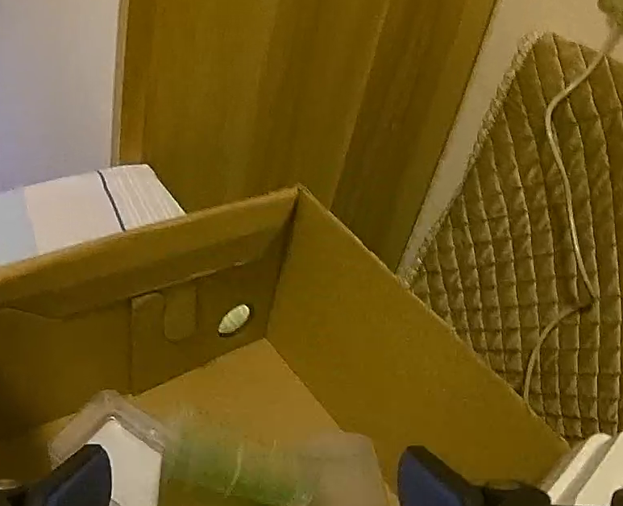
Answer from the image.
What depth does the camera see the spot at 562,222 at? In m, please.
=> That's 0.665m.
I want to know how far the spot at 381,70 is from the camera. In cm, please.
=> That's 69.2cm.
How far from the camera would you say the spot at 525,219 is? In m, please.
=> Roughly 0.704m from the viewpoint.
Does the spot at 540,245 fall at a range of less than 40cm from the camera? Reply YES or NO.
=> NO
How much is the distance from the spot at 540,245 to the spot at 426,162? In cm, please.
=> Roughly 23.7cm.
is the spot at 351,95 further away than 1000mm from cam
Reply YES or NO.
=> NO
